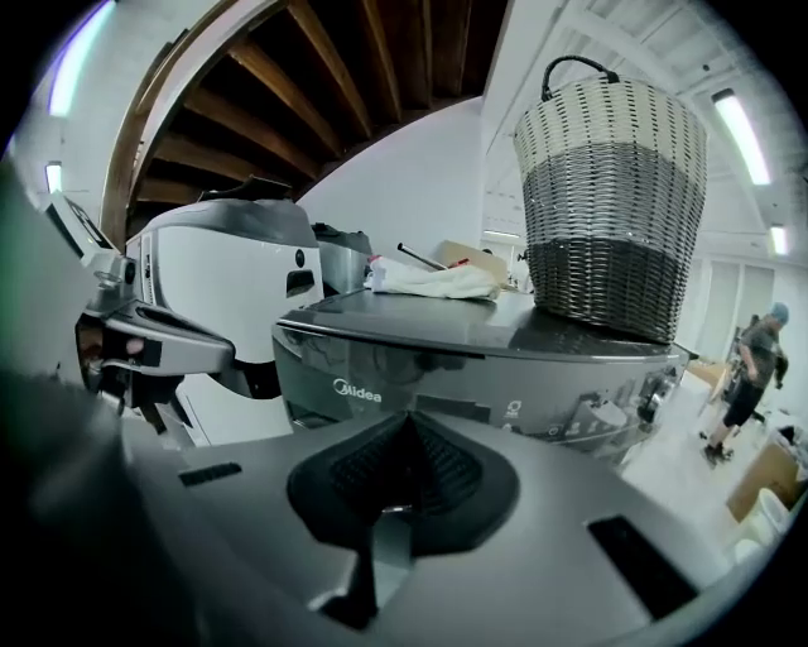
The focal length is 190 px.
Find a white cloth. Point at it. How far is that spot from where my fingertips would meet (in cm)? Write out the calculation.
Where the fingertips would meet: pixel (395, 409), depth ≈ 10.7 cm
White cloth: pixel (467, 282), depth ≈ 37.8 cm
Ahead = object depth - fingertip depth = 37.8 - 10.7 = 27.1 cm
Right of the fingertips ≈ 13.1 cm
Down from the fingertips ≈ -13.0 cm
Distance = √(ahead² + right² + down²) = √(27.1² + 13.1² + (-13.0)²) = 32.8 cm
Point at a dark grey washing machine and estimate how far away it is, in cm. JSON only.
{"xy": [506, 364], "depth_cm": 13.9}
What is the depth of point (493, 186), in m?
3.048
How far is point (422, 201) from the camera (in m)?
1.402
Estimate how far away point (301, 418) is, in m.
0.185
